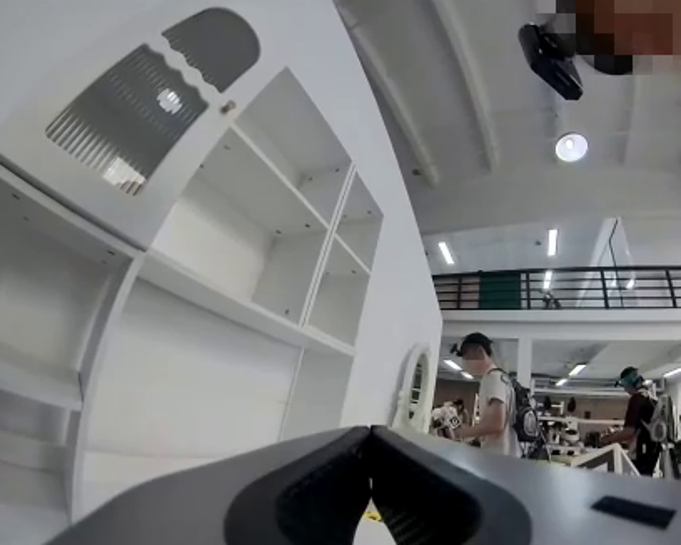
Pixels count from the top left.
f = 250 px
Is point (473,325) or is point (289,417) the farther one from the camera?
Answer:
point (473,325)
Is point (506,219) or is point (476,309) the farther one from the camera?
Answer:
point (506,219)
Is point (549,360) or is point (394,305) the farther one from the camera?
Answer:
point (549,360)
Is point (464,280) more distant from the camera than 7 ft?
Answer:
yes
